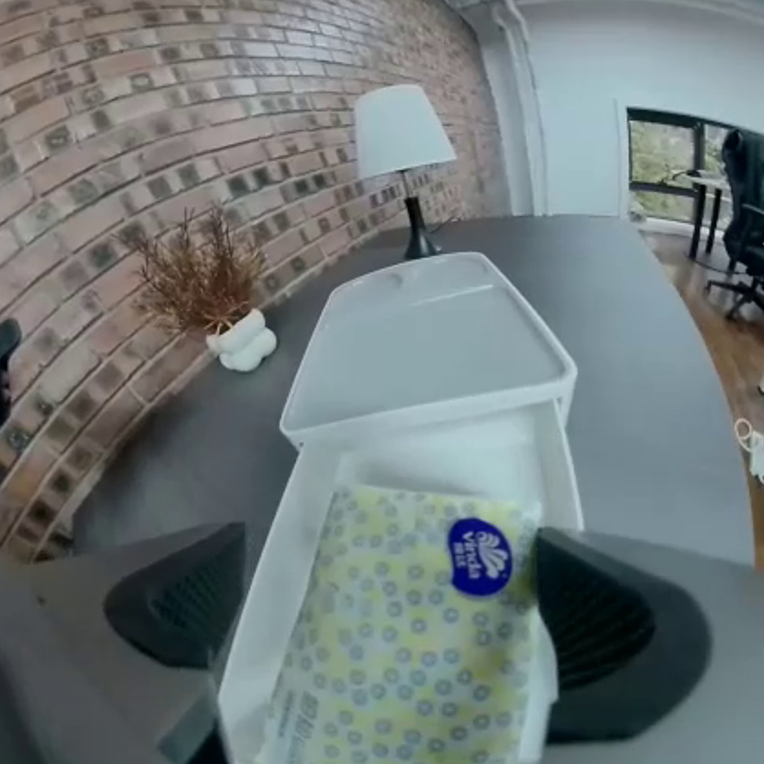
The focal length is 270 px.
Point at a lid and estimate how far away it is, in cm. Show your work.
Location: (426, 340)
Edge pixels: (303, 361), (541, 321)
Apparent size = sqrt((541 - 303)^2 + (361 - 321)^2) = 241 px
Physical size: about 19.4 cm
Depth = focal length * physical size / apparent size = 270 * 19.4 / 241 = 21.7 cm
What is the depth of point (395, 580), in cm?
8.8
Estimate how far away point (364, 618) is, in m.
0.08
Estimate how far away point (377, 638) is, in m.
0.08
